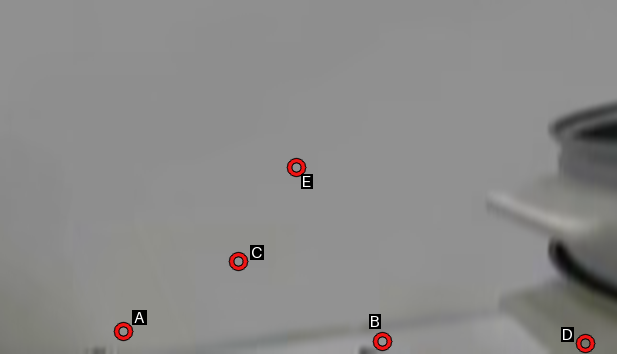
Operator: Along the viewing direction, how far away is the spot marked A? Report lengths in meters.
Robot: 0.640
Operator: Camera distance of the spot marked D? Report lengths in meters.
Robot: 0.305
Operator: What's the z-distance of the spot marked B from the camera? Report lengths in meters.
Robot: 0.634
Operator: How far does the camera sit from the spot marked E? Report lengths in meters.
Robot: 0.639
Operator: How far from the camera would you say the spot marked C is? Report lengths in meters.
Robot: 0.645
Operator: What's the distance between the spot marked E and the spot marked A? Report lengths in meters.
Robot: 0.251
